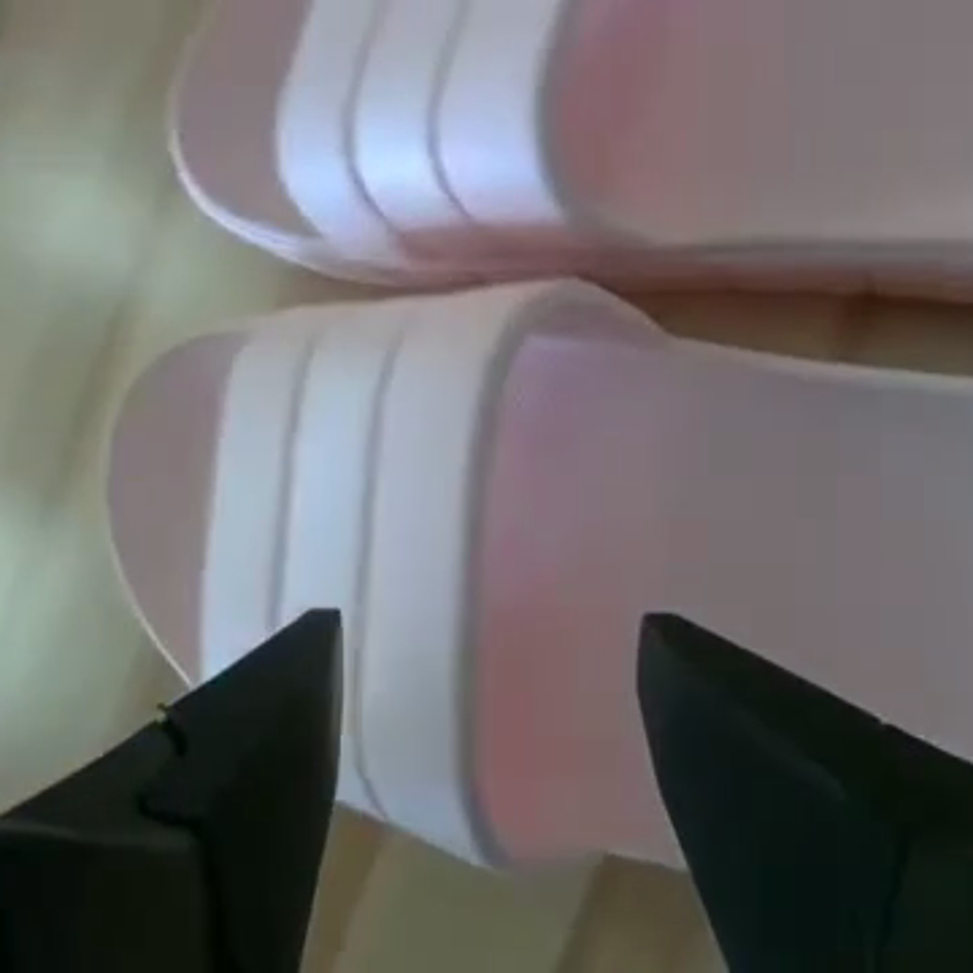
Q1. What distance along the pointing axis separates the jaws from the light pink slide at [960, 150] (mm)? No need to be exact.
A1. about 77 mm

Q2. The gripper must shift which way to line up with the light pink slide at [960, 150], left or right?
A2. right

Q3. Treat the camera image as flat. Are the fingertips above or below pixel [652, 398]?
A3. below

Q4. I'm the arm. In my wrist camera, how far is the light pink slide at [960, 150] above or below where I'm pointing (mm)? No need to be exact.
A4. up: 61 mm

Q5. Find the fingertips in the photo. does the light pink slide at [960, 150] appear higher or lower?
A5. higher

